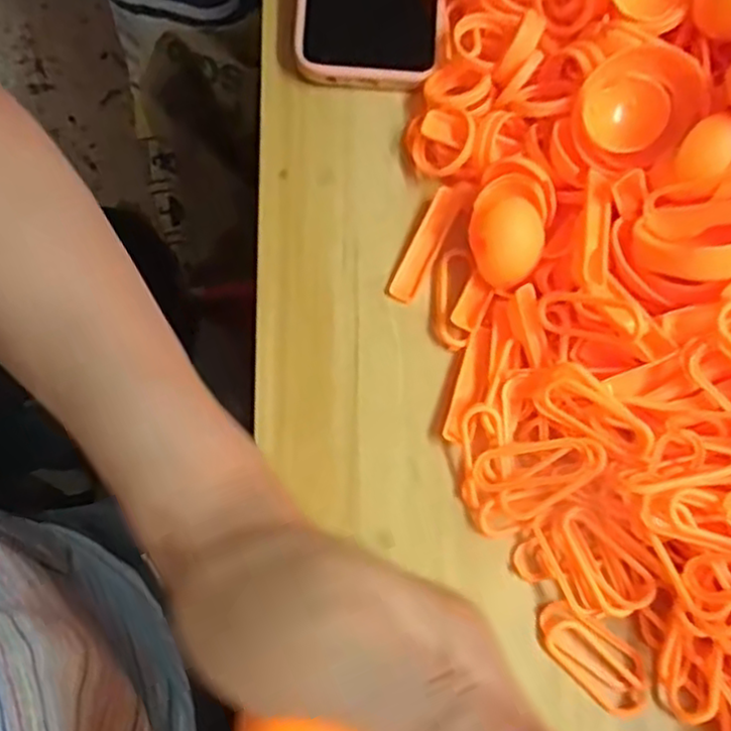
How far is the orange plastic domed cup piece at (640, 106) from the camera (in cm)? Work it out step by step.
Opposite edges: (573, 105), (709, 104)
True span ≈ 6.5 cm
Apparent span = √((709 - 573)² + (105 - 104)²) = 136 px
Focal length ≈ 690 px
Distance = focal length · true span / apparent span = 690 · 6.5 / 136 = 33.0 cm
